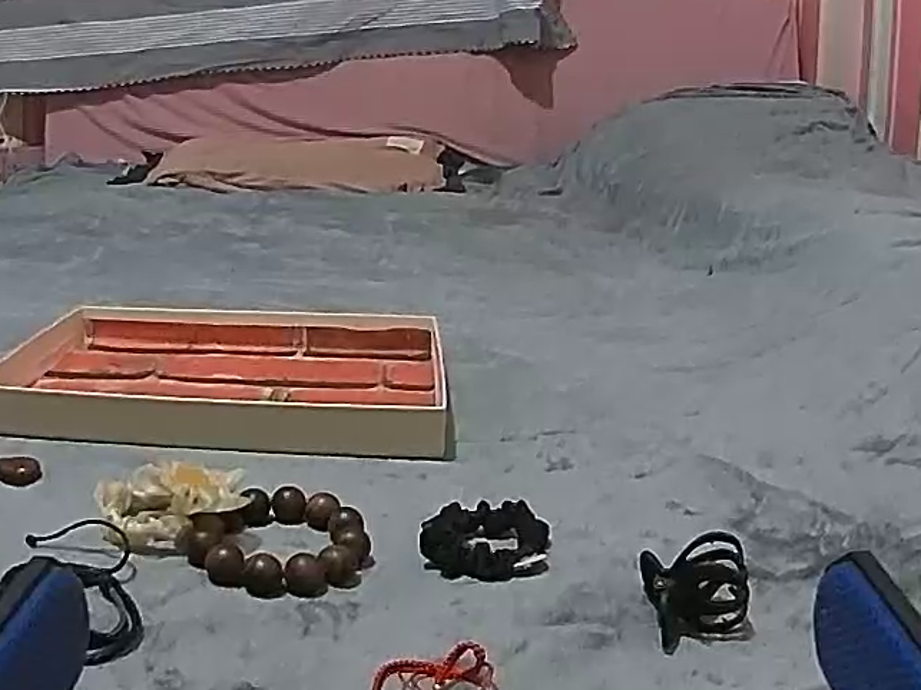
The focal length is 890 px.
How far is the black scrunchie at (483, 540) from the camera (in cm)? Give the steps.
True size ≈ 6.9 cm
Edge pixels: (418, 544), (550, 538)
Size in pixels = √((550 − 418)² + (544 − 538)²) = 132 px
Distance from the camera = focal length × true size / size in pixels = 890 × 6.9 / 132 = 46.5 cm
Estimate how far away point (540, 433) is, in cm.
62.5
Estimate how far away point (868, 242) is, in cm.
85.5
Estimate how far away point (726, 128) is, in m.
1.855
